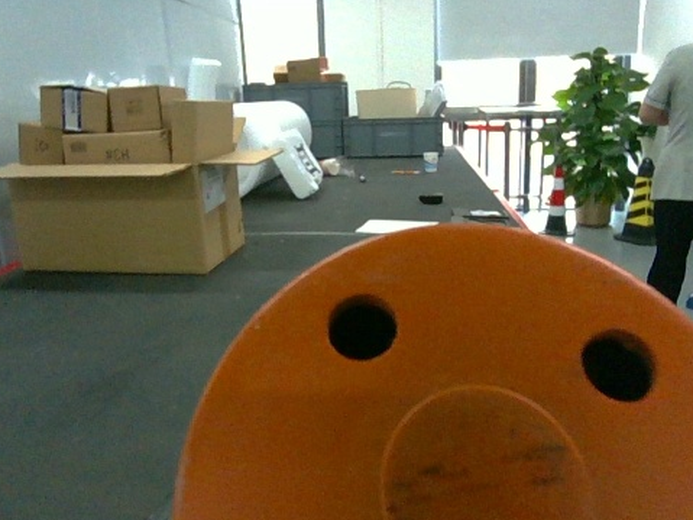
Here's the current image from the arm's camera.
measured depth of the spot at pixel (84,512): 596 millimeters.
less depth (the spot at pixel (601,438) vs the spot at pixel (174,316)): The spot at pixel (601,438).
estimated depth of the spot at pixel (402,283): 80 millimeters.
d(the spot at pixel (84,512), the spot at pixel (415,287)): 634 millimeters.
the spot at pixel (415,287) depth estimate: 80 millimeters.
camera-to-spot at pixel (264,406) distance: 78 millimeters.
